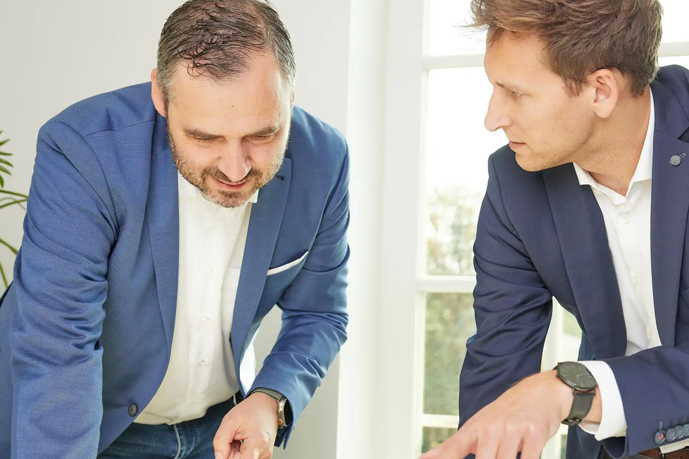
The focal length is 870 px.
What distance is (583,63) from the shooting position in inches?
58.6

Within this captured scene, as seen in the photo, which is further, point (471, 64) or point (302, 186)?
point (471, 64)

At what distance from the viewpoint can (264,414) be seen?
160 centimetres

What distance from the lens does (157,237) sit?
1.64m

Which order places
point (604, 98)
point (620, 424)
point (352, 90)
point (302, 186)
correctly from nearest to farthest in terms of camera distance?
point (620, 424), point (604, 98), point (302, 186), point (352, 90)

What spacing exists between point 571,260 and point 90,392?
0.86m

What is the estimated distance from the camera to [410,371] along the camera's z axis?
2529mm

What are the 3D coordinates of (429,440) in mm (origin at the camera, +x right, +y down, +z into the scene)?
(250, 621, 2552)

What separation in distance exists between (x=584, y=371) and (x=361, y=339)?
50.4 inches

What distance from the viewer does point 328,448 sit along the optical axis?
2.27 metres

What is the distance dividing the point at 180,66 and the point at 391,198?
114 cm

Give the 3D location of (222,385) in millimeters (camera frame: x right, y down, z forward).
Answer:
(-255, 329, 1853)

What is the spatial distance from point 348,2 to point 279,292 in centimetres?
90

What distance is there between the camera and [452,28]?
2.65 meters

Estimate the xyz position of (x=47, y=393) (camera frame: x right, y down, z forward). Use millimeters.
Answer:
(-488, 270, 1468)

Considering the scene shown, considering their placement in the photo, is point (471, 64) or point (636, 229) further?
point (471, 64)

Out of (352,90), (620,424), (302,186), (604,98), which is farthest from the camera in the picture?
(352,90)

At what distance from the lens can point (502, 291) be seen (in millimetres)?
1609

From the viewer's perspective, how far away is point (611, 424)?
118 cm

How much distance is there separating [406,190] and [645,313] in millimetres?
1121

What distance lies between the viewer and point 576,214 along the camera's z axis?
5.08ft

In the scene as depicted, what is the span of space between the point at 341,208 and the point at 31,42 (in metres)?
1.27

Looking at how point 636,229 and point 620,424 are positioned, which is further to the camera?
point 636,229
